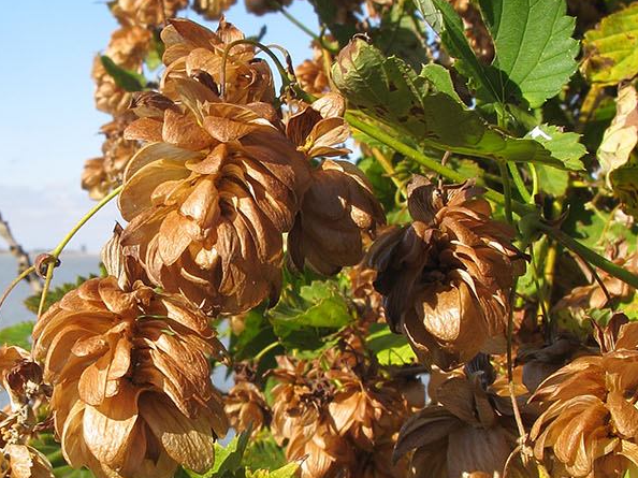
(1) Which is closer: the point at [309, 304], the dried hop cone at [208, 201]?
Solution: The dried hop cone at [208, 201] is closer.
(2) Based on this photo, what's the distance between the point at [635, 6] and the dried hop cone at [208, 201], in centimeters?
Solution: roughly 21.1 cm
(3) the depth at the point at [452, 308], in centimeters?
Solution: It's 24.9 cm away.
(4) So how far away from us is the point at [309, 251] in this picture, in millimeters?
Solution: Around 243 mm.
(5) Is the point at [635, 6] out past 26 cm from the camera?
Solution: yes
